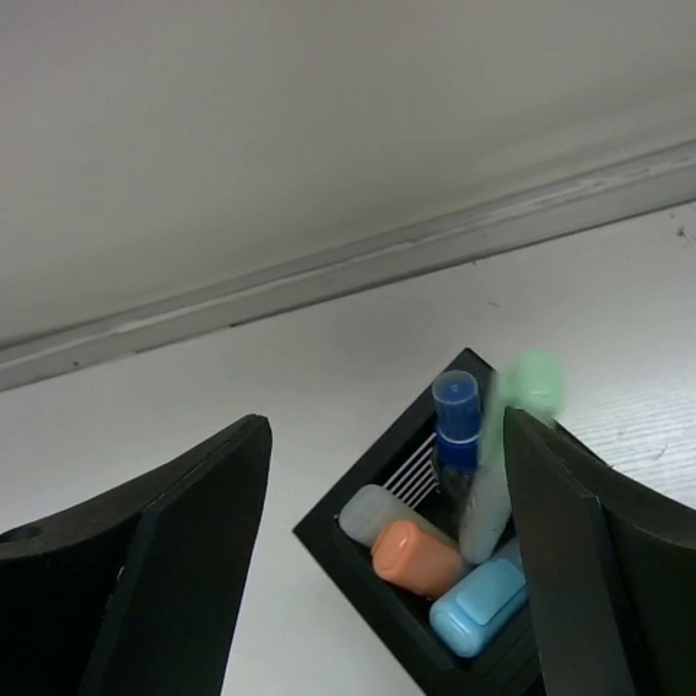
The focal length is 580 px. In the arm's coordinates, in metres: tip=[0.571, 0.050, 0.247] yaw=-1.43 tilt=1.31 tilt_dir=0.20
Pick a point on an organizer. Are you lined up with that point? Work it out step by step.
Organizer: at (398, 460)
Going straight down, the gripper lands at: (457, 499)
Offset right in the picture: about -0.020 m
Offset up in the picture: about 0.014 m
Picture right, in the arm's axes = (cos(yaw), sin(yaw)) = (cos(-1.43), sin(-1.43)) = (0.140, -0.990)
Picture up, in the arm's axes = (-sin(yaw), cos(yaw)) = (0.990, 0.140)
Move = offset right * picture right + offset up * picture up = -0.020 * (0.140, -0.990) + 0.014 * (0.990, 0.140) = (0.011, 0.022) m
New position = tip + move = (0.571, 0.050) + (0.011, 0.022) = (0.582, 0.072) m
Length of the move = sqrt(0.011^2 + 0.022^2) = 0.025 m
Lined up (within 0.02 m)? 0.025 >= 0.02, so no
